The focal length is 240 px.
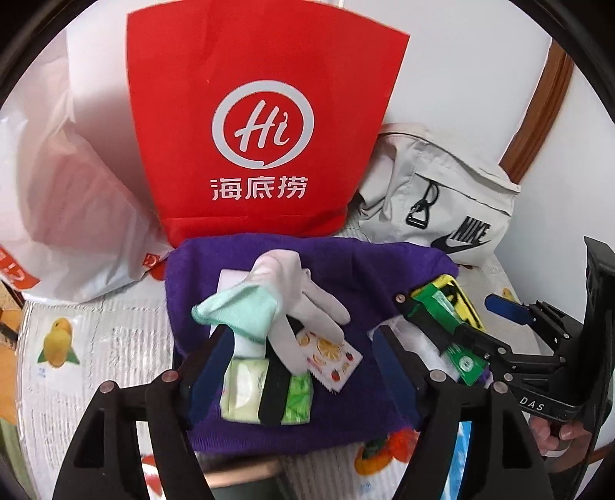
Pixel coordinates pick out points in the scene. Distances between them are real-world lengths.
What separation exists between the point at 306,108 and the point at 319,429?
26.8cm

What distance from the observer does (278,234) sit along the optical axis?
0.898 ft

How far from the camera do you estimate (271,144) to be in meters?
0.185

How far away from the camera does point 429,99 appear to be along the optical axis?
0.275 metres

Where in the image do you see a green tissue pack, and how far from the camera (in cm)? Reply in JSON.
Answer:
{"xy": [245, 392], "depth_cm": 16.8}

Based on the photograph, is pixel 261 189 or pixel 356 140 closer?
pixel 356 140

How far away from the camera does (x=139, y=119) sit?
0.128m

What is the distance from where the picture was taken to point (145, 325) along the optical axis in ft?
0.673

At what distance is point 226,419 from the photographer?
0.500 ft

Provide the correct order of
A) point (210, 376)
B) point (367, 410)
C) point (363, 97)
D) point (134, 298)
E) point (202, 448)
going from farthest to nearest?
point (134, 298) > point (367, 410) > point (363, 97) > point (202, 448) > point (210, 376)

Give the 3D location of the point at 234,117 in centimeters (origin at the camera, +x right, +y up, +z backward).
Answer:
(-5.6, 12.0, -15.6)

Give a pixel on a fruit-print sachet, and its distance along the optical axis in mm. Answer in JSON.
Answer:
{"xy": [330, 358], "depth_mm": 210}

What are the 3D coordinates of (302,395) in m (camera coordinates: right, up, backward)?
(-0.001, -0.108, -0.179)

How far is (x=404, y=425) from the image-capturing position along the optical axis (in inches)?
7.25

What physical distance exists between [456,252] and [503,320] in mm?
173

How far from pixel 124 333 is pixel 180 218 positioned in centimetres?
14.2

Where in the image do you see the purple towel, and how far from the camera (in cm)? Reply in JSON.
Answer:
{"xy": [346, 415], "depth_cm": 18.8}

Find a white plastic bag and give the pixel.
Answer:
(65,192)

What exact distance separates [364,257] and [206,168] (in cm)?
19.7

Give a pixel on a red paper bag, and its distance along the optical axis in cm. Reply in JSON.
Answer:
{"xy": [261, 115], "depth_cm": 16.0}

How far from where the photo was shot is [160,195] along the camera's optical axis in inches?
7.88

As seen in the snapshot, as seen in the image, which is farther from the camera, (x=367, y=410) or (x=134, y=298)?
(x=134, y=298)

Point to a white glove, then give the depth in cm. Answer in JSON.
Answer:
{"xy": [291, 281], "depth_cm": 19.9}
